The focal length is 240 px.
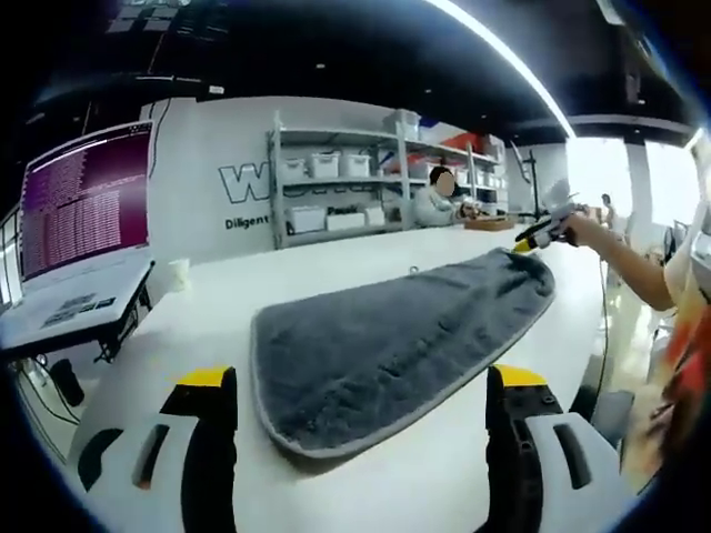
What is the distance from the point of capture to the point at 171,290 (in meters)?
0.538

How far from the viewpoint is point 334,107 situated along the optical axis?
2.750 metres

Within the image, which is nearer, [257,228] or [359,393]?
[359,393]

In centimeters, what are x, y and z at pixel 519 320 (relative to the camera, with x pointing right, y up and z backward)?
(21.5, -7.4, -25.9)

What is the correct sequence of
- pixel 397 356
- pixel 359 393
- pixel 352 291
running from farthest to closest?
pixel 352 291, pixel 397 356, pixel 359 393

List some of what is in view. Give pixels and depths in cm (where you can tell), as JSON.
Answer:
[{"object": "paper cup", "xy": [178, 271], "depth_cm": 52.1}, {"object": "white table", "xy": [366, 249]}, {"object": "purple monitor", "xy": [83, 211]}]

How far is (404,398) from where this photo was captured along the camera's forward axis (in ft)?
0.558

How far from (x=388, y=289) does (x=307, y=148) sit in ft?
9.123

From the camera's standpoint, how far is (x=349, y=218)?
2.712 meters

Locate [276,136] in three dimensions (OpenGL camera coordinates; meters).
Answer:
(-0.801, 1.238, -1.907)

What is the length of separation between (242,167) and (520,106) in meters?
4.588

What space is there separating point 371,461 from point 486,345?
0.578 ft

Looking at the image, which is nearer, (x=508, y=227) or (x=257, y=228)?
(x=508, y=227)

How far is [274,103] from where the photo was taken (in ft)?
7.730

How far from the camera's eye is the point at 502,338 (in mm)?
233

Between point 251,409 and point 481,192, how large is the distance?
5388 mm

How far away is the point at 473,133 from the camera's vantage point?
4279mm

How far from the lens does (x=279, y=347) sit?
0.261 meters
